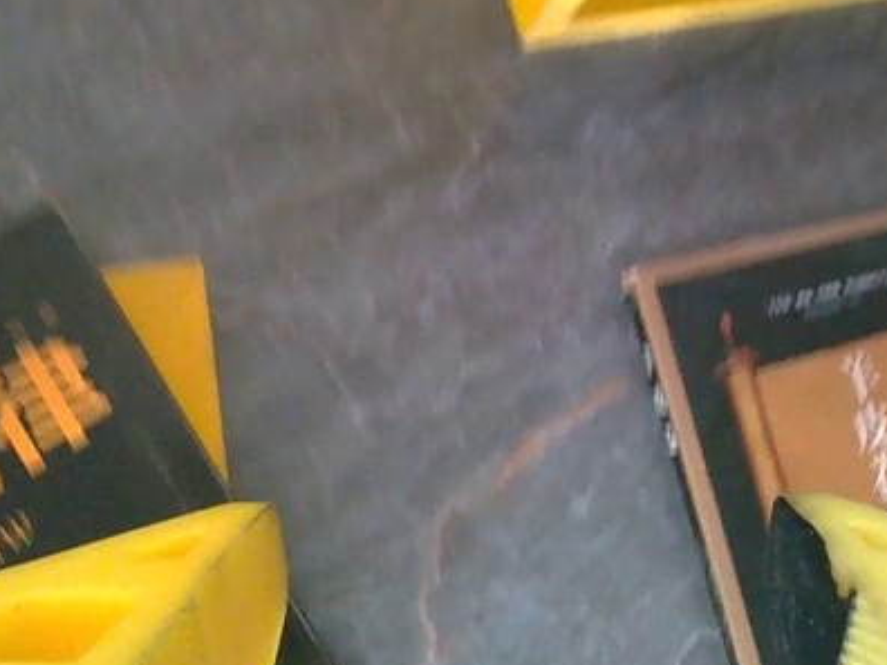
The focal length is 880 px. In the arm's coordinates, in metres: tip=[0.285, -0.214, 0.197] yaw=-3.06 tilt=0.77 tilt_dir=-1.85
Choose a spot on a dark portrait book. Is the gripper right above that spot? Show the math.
Dark portrait book: pixel (847, 359)
Going straight down, the gripper lands at: (334, 484)
Offset right in the image ≈ 0.176 m
Offset up in the image ≈ 0.039 m
Image right, in the arm's axes = (cos(yaw), sin(yaw)) = (cos(-3.06), sin(-3.06)) = (-0.997, -0.082)
Image up, in the arm's axes = (-sin(yaw), cos(yaw)) = (0.082, -0.997)
Move = offset right · image right + offset up · image up = 0.176 · (-0.997, -0.082) + 0.039 · (0.082, -0.997) = (-0.172, -0.053) m
Goal = tip + move = (0.285, -0.214) + (-0.172, -0.053) = (0.113, -0.267) m
Length of the move = √((-0.172)² + (-0.053)²) = 0.180 m
Lined up (within 0.02 m)? 0.180 ≥ 0.02, so no
